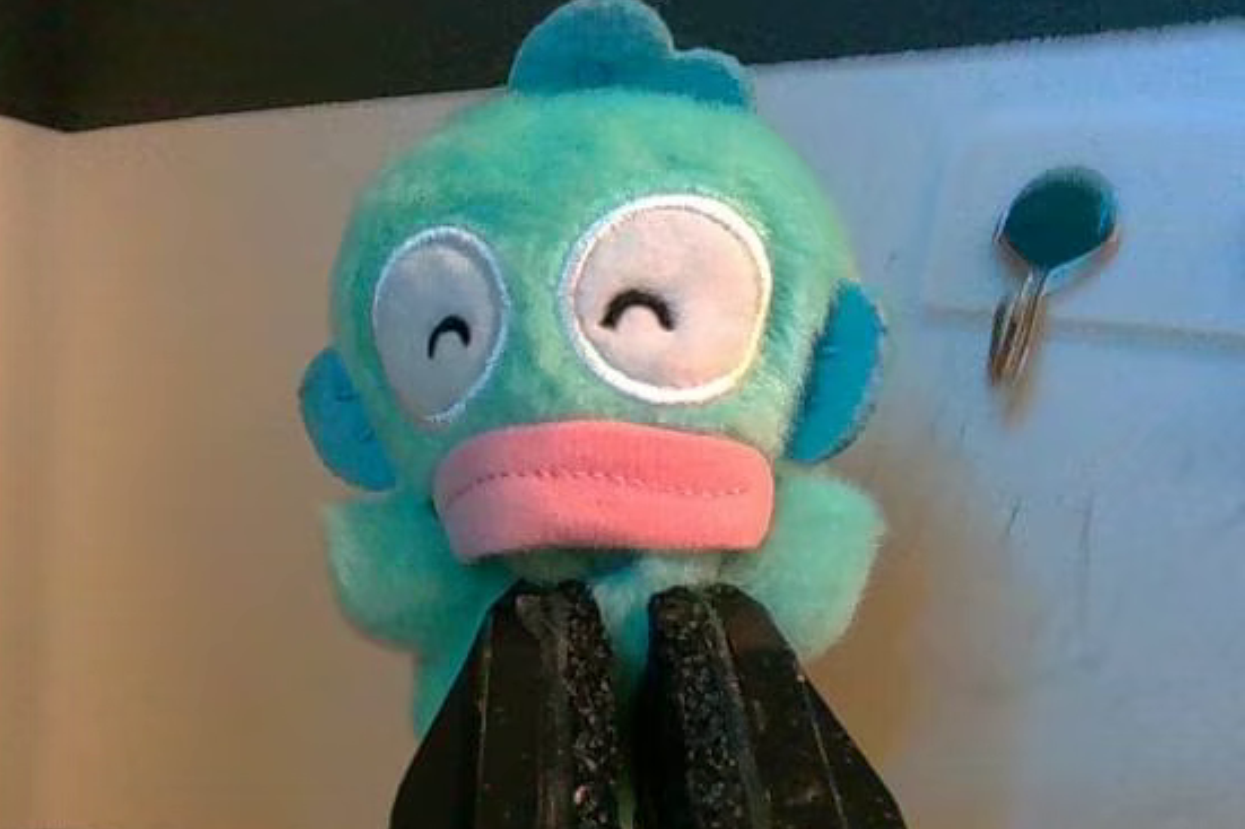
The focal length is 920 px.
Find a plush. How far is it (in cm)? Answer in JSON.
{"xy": [604, 353], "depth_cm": 9.9}
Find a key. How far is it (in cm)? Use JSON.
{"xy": [1056, 233], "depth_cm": 16.8}
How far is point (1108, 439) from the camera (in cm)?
16.3
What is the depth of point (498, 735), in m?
0.074
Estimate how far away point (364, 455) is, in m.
0.126
